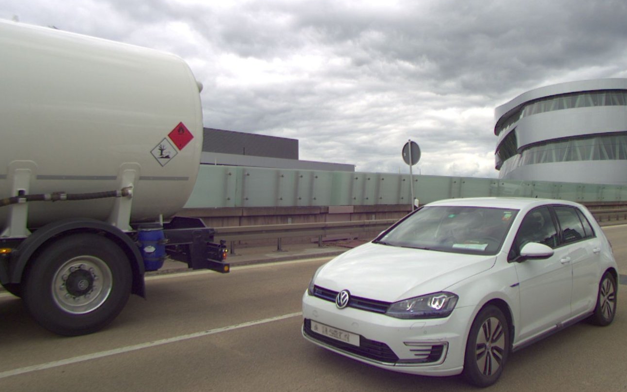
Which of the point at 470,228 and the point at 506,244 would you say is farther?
the point at 470,228

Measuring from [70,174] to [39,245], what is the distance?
804 millimetres

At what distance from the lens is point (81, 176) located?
5.27 m

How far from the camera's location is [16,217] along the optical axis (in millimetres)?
5279

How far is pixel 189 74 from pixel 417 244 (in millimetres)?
3570

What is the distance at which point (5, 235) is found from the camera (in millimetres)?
5902

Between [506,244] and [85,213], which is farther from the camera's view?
[85,213]

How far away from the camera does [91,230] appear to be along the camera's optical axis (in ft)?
22.5

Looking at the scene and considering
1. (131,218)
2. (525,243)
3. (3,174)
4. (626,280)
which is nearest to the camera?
(525,243)

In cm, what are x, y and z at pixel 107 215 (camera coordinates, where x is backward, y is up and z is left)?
(-597, -23, 254)

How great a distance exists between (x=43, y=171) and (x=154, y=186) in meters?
1.24

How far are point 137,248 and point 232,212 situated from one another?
5.79 metres

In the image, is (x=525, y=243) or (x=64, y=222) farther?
(x=64, y=222)

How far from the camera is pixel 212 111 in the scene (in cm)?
620

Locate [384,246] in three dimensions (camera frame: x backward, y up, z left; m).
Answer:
(-4.80, -0.48, -0.71)

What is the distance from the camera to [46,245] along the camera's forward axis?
489 centimetres

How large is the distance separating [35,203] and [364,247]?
3574mm

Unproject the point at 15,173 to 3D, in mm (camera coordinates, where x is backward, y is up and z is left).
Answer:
(-4873, 223, 3010)

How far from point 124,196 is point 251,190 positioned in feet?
21.8

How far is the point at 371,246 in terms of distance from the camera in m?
4.95

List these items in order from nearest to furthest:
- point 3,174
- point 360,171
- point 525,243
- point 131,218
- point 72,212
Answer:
point 525,243
point 3,174
point 72,212
point 131,218
point 360,171

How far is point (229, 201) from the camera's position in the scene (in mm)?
12031

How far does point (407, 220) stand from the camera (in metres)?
5.52
